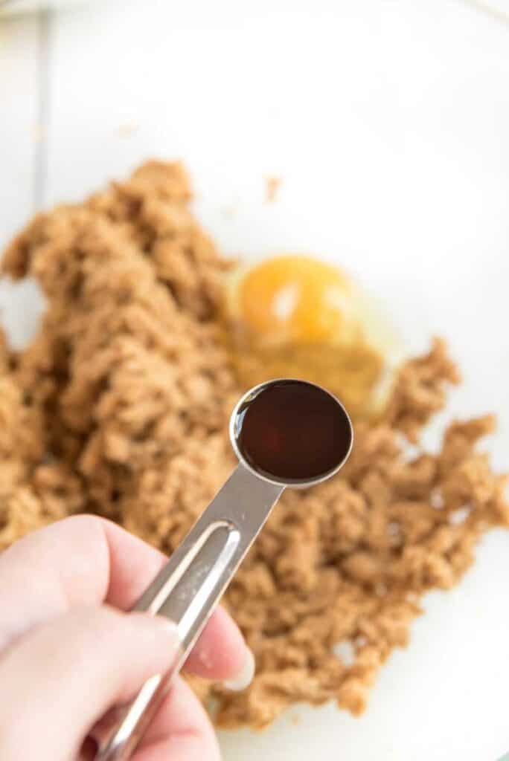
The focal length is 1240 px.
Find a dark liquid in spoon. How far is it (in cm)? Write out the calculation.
Position in the image: (293, 432)
Opposite edges: (237, 423), (351, 440)
Span in the image = sqrt((351 - 237)^2 + (440 - 423)^2) = 115 px
Actual span ≈ 2.7 cm
Depth = focal length * actual span / span in the image = 1240 * 2.7 / 115 = 29.1 cm
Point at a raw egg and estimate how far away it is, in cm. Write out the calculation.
Position in the image: (310, 330)
Opposite edges: (226, 283), (392, 376)
Span in the image = sqrt((392 - 226)^2 + (376 - 283)^2) = 190 px
Actual span ≈ 6.1 cm
Depth = focal length * actual span / span in the image = 1240 * 6.1 / 190 = 39.8 cm
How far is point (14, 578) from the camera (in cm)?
25.4
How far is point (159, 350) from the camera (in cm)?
36.8
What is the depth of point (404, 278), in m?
0.43
